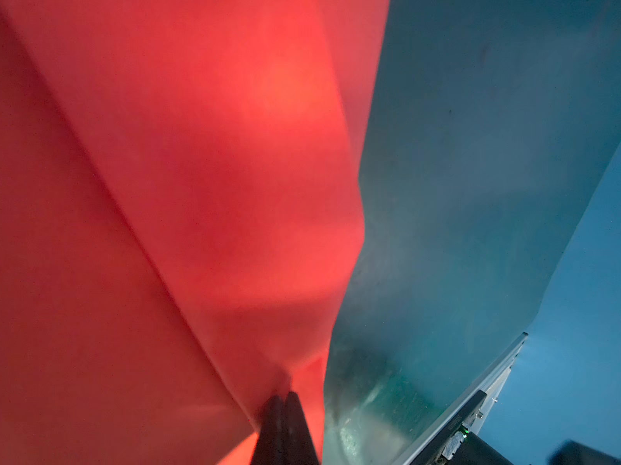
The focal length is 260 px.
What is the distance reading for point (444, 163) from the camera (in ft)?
0.350

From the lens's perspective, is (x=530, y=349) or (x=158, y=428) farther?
(x=530, y=349)

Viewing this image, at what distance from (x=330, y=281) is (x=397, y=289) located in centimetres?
4.9

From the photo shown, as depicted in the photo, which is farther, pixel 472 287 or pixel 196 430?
pixel 472 287

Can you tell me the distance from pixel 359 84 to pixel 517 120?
0.111 meters

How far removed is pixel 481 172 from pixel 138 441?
0.160 metres

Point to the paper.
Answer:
(117, 202)

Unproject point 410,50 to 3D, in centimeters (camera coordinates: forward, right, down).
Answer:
(7.5, 2.7, -4.6)

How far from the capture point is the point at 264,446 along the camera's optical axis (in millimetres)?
65

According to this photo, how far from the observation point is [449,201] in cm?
12.0

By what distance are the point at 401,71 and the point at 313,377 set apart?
101 millimetres

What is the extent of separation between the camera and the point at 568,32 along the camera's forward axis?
137 mm

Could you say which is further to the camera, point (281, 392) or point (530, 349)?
point (530, 349)

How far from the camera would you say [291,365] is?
0.090 m

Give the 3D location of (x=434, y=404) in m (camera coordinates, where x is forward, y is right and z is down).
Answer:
(0.263, 0.119, 0.156)

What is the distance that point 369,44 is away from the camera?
2.54 inches

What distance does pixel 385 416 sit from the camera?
0.180 meters

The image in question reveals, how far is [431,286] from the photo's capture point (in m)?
0.146
